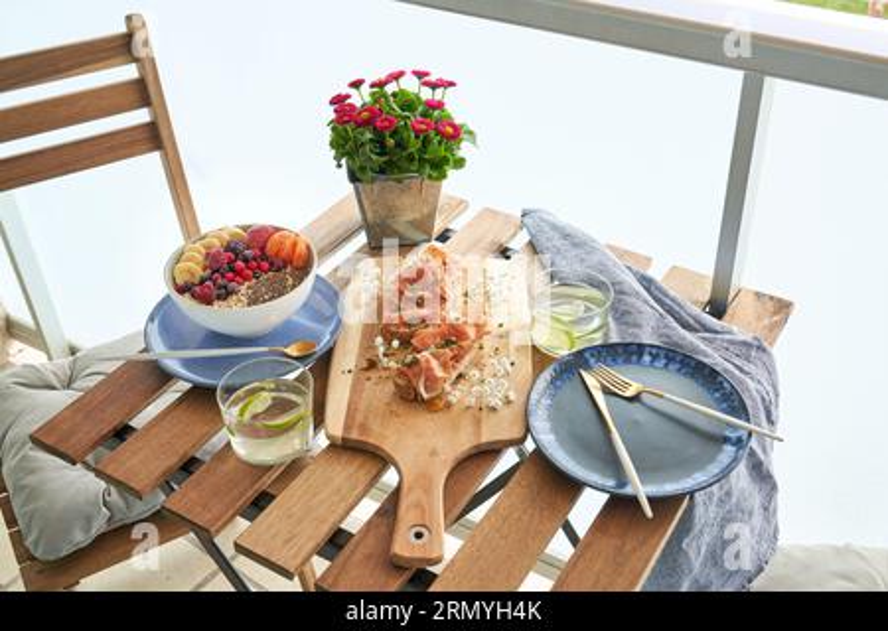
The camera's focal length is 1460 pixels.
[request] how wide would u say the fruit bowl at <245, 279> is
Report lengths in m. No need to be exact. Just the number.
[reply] 0.2
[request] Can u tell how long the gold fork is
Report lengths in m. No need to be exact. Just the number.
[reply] 0.2
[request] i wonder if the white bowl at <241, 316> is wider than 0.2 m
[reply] no
